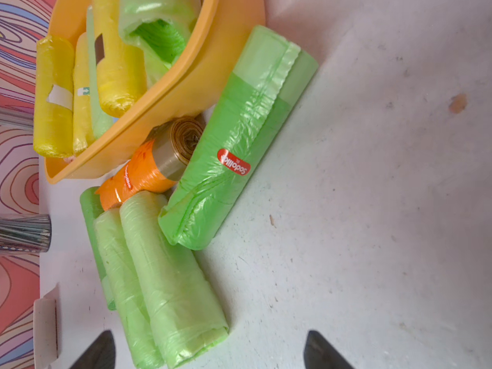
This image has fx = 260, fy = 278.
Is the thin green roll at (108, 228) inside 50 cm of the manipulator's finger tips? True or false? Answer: True.
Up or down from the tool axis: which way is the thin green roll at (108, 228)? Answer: Down.
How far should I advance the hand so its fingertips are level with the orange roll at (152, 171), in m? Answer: 0.158 m.
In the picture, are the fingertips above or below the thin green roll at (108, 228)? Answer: Below.
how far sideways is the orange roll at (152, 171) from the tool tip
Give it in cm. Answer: 5.2 cm to the left.
